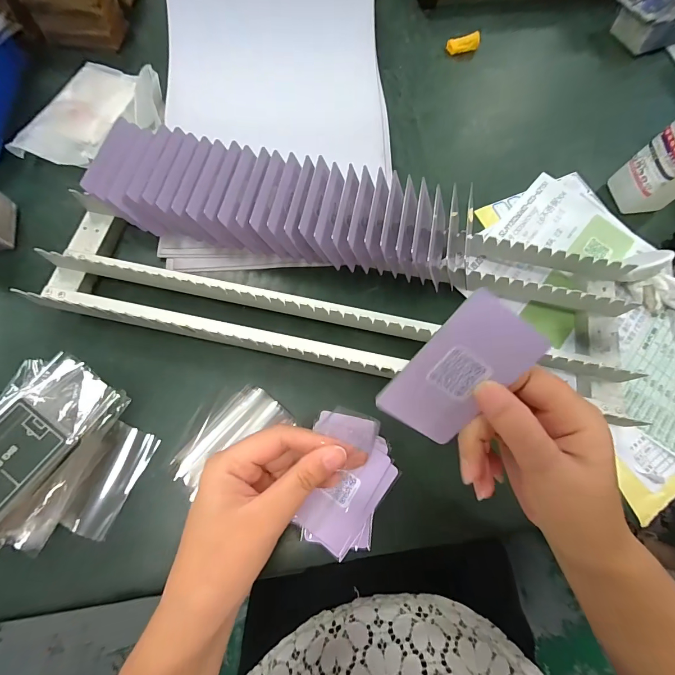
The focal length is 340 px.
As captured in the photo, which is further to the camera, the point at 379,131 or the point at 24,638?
the point at 24,638

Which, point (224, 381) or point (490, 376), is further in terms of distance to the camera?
point (224, 381)

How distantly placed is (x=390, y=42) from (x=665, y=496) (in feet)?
2.065

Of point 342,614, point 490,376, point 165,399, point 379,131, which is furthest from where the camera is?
point 379,131

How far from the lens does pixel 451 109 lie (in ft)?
1.519

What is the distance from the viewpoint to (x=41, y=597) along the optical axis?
0.873 feet

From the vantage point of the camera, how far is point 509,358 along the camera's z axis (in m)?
0.181

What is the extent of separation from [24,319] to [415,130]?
1.617 feet

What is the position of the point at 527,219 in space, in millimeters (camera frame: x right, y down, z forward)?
(222, -139, 395)

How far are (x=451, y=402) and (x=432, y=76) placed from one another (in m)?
0.497

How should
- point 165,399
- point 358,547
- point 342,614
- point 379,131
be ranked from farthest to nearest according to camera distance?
point 379,131 → point 342,614 → point 165,399 → point 358,547

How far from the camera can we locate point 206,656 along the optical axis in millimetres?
192

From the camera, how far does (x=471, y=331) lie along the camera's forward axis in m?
0.175

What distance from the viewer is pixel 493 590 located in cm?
43.7

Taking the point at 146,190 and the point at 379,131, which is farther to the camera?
the point at 379,131

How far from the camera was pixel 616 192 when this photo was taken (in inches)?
15.93

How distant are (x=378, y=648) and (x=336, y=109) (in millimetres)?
588

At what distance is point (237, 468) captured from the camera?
0.658ft

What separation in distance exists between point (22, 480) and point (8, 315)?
18.3 centimetres

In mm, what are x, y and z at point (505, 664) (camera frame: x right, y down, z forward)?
(158, 309, 318)

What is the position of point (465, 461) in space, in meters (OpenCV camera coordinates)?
(0.074, 0.071, 0.193)

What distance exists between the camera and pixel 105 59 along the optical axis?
458mm

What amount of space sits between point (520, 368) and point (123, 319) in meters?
0.318
